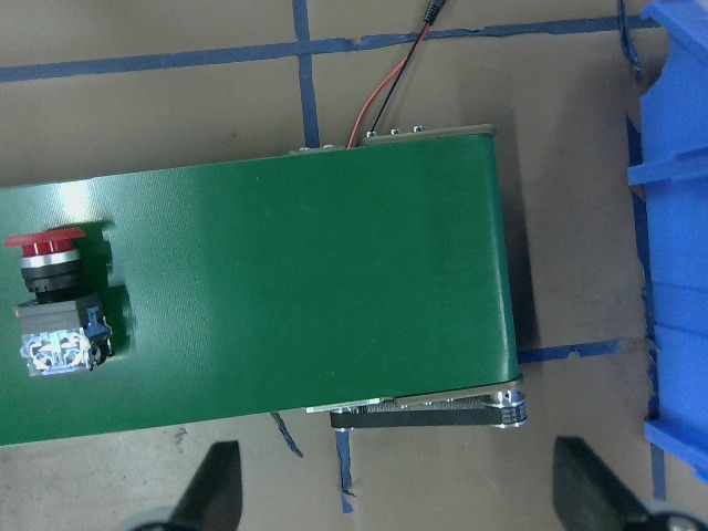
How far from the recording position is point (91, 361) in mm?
285

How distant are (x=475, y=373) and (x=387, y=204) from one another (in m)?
0.11

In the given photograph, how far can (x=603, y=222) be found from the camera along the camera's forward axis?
0.38m

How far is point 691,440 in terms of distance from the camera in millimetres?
344

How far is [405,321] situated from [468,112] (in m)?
0.17

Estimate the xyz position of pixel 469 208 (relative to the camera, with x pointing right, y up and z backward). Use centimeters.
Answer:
(6.8, 3.4, -30.8)

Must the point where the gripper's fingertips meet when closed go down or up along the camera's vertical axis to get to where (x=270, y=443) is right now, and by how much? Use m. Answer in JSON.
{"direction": "down", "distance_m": 0.073}

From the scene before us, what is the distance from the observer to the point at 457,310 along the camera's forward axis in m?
0.31

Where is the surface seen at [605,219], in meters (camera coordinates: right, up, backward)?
(0.185, 0.034, -0.382)

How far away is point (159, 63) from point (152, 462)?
0.945ft

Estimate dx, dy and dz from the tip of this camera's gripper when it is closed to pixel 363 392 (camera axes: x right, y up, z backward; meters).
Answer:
(-0.008, -0.018, -0.147)

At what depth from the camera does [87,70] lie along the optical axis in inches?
14.21

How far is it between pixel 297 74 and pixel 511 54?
0.16m

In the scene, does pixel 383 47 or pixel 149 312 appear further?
pixel 383 47

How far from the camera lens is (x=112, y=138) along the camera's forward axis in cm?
36.4

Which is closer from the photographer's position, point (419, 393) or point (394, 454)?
point (419, 393)

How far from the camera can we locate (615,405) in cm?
38.9

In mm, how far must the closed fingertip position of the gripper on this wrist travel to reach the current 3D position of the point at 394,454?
240

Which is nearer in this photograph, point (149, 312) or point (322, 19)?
point (149, 312)

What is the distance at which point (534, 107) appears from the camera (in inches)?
14.82

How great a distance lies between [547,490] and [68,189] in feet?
1.28

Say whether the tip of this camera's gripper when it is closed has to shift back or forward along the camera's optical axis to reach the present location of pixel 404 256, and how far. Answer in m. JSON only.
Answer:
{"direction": "forward", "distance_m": 0.147}

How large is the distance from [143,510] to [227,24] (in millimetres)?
357

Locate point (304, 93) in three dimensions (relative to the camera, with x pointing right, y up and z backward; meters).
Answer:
(-0.037, 0.123, -0.368)

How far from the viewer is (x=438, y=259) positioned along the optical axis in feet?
1.01
